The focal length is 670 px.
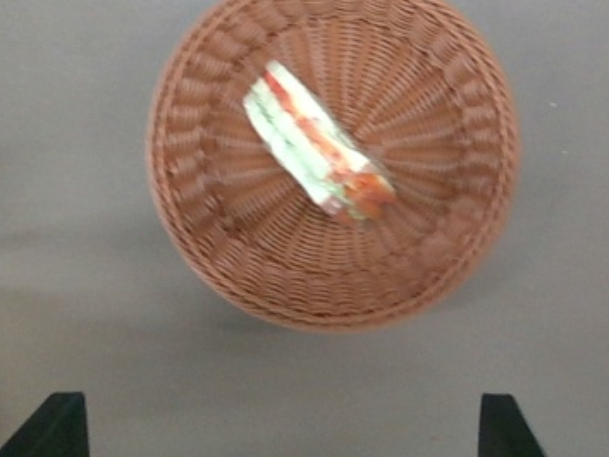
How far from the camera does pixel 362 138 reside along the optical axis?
553mm

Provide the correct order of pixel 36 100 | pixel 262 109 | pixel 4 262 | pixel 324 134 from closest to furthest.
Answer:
pixel 324 134 < pixel 262 109 < pixel 36 100 < pixel 4 262

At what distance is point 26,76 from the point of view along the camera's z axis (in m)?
0.571

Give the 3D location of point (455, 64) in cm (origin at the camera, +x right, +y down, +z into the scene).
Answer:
(12.0, -13.1, 51.9)

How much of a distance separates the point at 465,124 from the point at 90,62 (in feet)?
1.046

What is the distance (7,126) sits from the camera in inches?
22.94

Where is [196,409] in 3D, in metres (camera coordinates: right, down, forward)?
(-0.100, 0.169, 0.640)

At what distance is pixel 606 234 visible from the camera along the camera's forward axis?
579mm

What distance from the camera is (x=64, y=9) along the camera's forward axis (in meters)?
0.556

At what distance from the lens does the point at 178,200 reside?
545 millimetres

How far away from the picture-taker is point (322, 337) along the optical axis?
61.6cm

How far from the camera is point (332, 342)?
617 millimetres

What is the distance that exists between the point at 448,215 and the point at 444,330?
0.115 m

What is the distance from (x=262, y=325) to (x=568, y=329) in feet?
0.917

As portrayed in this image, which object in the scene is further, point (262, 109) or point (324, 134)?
point (262, 109)

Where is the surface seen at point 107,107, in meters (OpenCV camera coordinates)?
(-0.168, -0.104, 0.574)

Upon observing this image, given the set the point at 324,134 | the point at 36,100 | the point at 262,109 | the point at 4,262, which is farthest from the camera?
the point at 4,262

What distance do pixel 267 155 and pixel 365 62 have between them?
0.374ft

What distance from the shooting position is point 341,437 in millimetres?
640

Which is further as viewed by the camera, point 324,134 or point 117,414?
point 117,414

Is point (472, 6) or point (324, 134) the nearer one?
point (324, 134)

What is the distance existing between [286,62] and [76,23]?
0.180m

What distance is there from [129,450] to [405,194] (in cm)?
35.8
